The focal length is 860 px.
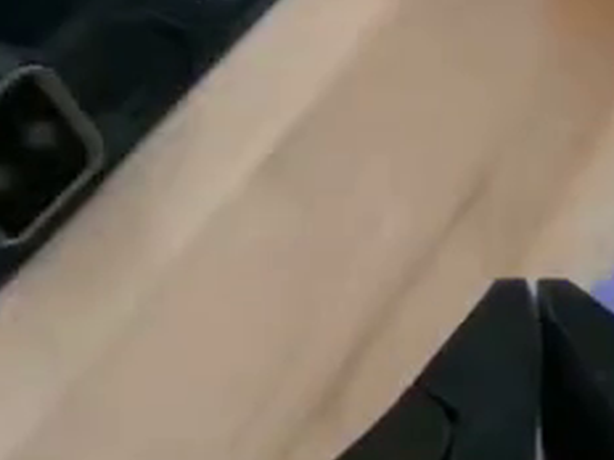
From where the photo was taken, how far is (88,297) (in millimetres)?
265

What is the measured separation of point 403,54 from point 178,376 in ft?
0.424

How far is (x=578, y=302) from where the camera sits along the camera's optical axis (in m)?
0.094

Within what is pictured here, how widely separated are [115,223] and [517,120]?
129 millimetres

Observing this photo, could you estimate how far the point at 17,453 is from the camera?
242mm

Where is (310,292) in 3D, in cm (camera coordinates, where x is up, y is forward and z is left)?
(-1.7, 24.7, -0.2)

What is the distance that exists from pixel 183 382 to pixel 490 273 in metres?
0.087

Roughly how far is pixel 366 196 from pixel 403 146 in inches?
0.84

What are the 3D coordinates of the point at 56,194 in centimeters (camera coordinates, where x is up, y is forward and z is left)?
(1.1, 27.9, 7.5)

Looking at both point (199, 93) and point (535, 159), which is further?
point (199, 93)

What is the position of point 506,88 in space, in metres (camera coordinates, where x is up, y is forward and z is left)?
(0.046, 0.271, -0.065)

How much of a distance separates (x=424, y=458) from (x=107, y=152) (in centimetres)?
24.1

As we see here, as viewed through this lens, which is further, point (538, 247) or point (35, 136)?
point (35, 136)

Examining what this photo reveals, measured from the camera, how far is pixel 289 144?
0.919ft

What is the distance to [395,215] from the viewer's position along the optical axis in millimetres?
254

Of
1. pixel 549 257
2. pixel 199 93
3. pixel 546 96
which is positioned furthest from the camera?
pixel 199 93

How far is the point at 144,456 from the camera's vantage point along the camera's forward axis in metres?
0.232

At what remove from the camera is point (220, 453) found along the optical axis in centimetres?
22.6

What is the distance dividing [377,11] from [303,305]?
12.0cm

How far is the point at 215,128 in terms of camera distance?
292 millimetres

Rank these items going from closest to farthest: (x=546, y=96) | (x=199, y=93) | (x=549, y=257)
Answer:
(x=549, y=257)
(x=546, y=96)
(x=199, y=93)

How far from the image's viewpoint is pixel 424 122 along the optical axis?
27.2cm
